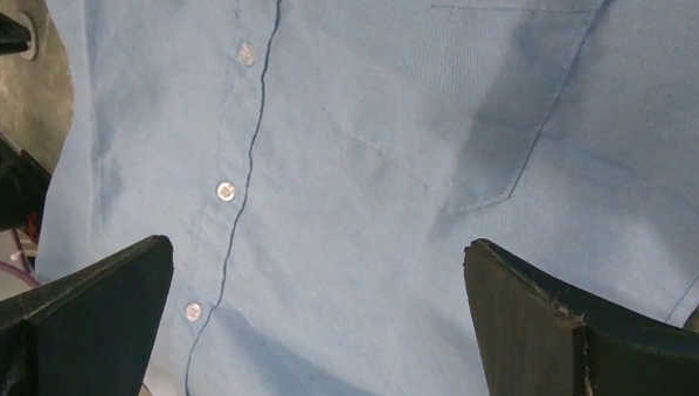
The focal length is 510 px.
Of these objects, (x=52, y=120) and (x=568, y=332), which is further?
(x=52, y=120)

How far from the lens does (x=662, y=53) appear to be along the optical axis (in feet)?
0.510

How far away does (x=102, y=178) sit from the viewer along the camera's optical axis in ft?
1.218

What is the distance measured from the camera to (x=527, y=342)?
102 mm

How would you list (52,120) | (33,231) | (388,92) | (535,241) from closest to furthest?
(535,241) → (388,92) → (52,120) → (33,231)

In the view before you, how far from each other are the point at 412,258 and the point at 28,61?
430 mm

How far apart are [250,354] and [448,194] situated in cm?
16.0

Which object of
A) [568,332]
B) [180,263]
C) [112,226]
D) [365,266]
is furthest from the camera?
[112,226]

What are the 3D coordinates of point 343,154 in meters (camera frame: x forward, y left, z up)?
(0.240, 0.003, 0.020)

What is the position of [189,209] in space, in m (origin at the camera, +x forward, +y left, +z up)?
(0.327, 0.104, -0.008)

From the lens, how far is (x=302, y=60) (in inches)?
9.52

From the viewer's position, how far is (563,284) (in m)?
0.104

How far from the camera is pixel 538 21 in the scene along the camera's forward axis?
0.168 metres

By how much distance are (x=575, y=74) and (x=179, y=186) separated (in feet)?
0.815

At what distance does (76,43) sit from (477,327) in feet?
1.135

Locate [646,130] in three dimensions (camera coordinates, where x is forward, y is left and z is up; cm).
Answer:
(16.3, -9.5, 2.2)

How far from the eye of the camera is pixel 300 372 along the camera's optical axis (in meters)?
0.277

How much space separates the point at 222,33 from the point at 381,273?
0.155 m

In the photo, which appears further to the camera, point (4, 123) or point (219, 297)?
point (4, 123)

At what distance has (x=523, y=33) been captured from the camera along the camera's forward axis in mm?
170

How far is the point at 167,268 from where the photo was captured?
0.147 metres

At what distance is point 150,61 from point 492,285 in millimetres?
274
